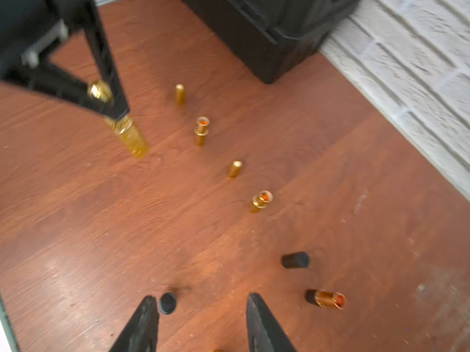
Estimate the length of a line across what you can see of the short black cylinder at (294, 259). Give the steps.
Real span ≈ 4.2 cm
Edges: (281, 260), (309, 259)
Span in pixels = √((309 - 281)² + (260 - 259)²) = 28 px
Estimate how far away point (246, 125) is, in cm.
42.9
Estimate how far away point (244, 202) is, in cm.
37.8
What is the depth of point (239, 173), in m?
0.395
